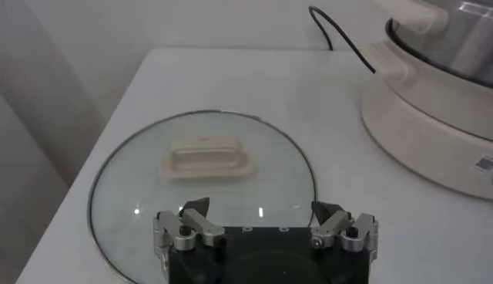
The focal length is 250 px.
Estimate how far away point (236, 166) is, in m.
0.31
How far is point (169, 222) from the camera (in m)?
0.16
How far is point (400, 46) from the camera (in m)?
0.33
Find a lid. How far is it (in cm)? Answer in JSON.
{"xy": [260, 187], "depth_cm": 33.2}
